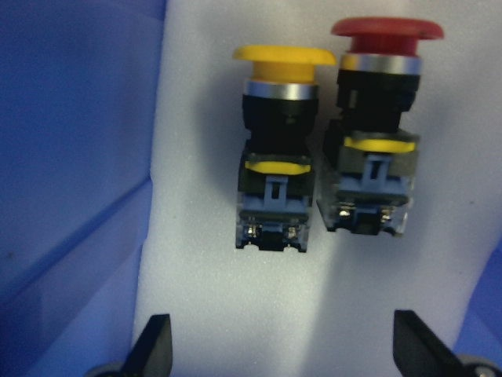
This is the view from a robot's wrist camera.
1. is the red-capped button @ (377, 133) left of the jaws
No.
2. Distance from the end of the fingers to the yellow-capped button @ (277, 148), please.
Around 7.6 centimetres.
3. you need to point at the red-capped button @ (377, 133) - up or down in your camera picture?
Up.
